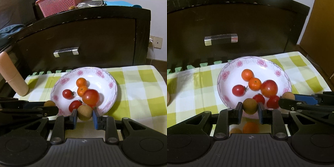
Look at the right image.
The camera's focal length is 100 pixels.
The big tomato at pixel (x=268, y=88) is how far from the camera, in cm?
22.5 centimeters.

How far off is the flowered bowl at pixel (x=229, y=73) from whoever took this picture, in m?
0.265 meters.

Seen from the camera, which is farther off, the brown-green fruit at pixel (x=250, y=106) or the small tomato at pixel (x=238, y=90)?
The small tomato.

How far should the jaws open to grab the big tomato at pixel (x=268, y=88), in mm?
40 millimeters.

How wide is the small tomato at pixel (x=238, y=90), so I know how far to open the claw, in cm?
3.1 centimeters.

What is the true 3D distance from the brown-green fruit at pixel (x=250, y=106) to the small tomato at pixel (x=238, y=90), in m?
0.093 meters.

